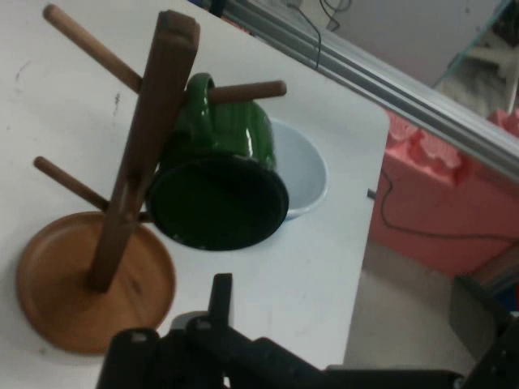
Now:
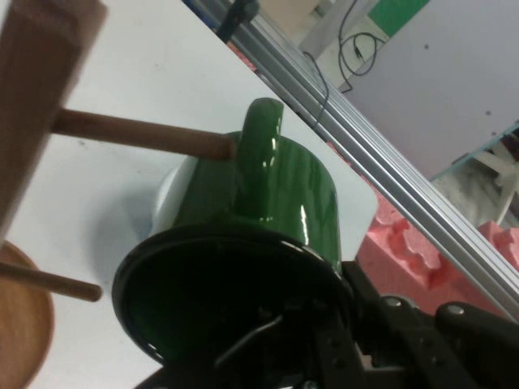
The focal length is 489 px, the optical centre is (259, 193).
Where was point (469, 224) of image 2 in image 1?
[476, 116]
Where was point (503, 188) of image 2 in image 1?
[507, 77]
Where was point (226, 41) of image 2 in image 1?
[220, 16]
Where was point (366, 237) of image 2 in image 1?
[387, 155]
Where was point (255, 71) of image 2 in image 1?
[251, 34]
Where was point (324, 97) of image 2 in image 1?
[317, 40]
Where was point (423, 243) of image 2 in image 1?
[441, 146]
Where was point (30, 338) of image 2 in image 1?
[159, 280]
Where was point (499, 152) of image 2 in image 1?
[493, 44]
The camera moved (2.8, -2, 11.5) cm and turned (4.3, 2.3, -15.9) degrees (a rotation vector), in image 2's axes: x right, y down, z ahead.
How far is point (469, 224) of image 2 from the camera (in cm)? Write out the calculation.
In image 1: (476, 116)
Lens distortion: small
Corrected for the turn = (476, 116) rotated by (-4.3, -2.3, 15.9) degrees = (460, 212)
Shift in y = 212 - 224 = -12 px
Pixels from centre = 212 - 193 = 19 px
Depth = (focal length * move down - pixels from centre * move ahead) / shift = (489 * (-2) - 19 * 11.5) / (-12) = (-978 - 218.5) / (-12) = -1196.5 / (-12) = 99.7 cm
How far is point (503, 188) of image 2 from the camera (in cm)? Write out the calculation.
In image 1: (507, 77)
Lens distortion: small
Corrected for the turn = (507, 77) rotated by (-4.3, -2.3, 15.9) degrees = (497, 184)
Shift in x = 497 - 503 = -6 px, too small to triangulate
Depth ~ 219.8 cm
